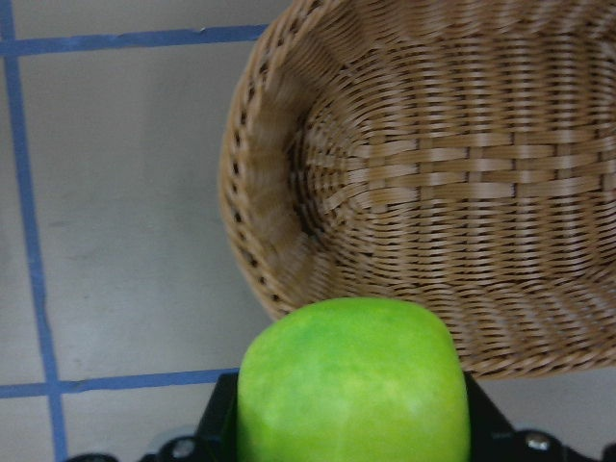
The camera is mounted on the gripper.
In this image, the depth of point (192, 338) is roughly 0.323 metres.
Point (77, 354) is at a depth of 0.322 metres.
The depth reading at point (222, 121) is 0.304 metres.
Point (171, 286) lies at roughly 0.318 metres from the camera.
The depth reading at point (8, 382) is 0.323 metres.
